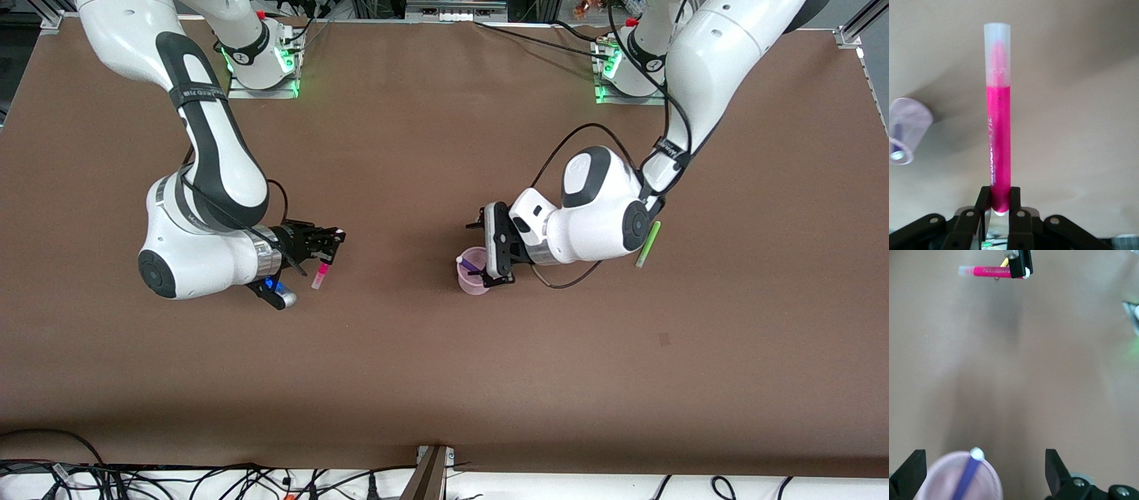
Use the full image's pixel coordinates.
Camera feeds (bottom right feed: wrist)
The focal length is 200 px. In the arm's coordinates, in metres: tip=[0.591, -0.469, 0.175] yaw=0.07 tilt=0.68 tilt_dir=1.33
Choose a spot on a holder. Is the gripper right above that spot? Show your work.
Holder: pixel (987, 484)
Spot straight below the gripper: (971, 470)
Gap right in the picture ≈ 0.023 m
Gap up in the picture ≈ -0.015 m
Picture right, in the arm's axes = (cos(yaw), sin(yaw)) = (cos(0.07), sin(0.07)) = (0.998, 0.070)
Picture up, in the arm's axes = (-sin(yaw), cos(yaw)) = (-0.070, 0.998)
Move = gap right · picture right + gap up · picture up = 0.023 · (0.998, 0.070) + (-0.015) · (-0.070, 0.998) = (0.024, -0.013) m
New position = tip + move = (0.591, -0.469) + (0.024, -0.013) = (0.615, -0.482) m
Length of the move = √(0.024² + (-0.013)²) = 0.027 m
Lined up (within 0.02 m)? 0.027 ≥ 0.02, so no
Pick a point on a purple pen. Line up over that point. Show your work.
Purple pen: pixel (968, 478)
Spot straight below the gripper: (971, 470)
Gap right in the picture ≈ -0.003 m
Gap up in the picture ≈ -0.009 m
Picture right, in the arm's axes = (cos(yaw), sin(yaw)) = (cos(0.07), sin(0.07)) = (0.998, 0.070)
Picture up, in the arm's axes = (-sin(yaw), cos(yaw)) = (-0.070, 0.998)
Move = gap right · picture right + gap up · picture up = -0.003 · (0.998, 0.070) + (-0.009) · (-0.070, 0.998) = (-0.002, -0.009) m
New position = tip + move = (0.591, -0.469) + (-0.002, -0.009) = (0.589, -0.478) m
Length of the move = √((-0.002)² + (-0.009)²) = 0.009 m
Lined up already (within 0.02 m)? 0.009 < 0.02, so yes
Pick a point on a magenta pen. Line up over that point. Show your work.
Magenta pen: pixel (989, 272)
Spot straight below the gripper: (971, 470)
Gap right in the picture ≈ 0.011 m
Gap up in the picture ≈ 0.353 m
Picture right, in the arm's axes = (cos(yaw), sin(yaw)) = (cos(0.07), sin(0.07)) = (0.998, 0.070)
Picture up, in the arm's axes = (-sin(yaw), cos(yaw)) = (-0.070, 0.998)
Move = gap right · picture right + gap up · picture up = 0.011 · (0.998, 0.070) + 0.353 · (-0.070, 0.998) = (-0.014, 0.353) m
New position = tip + move = (0.591, -0.469) + (-0.014, 0.353) = (0.577, -0.116) m
Length of the move = √((-0.014)² + 0.353²) = 0.353 m
Lined up already (within 0.02 m)? 0.353 ≥ 0.02, so no
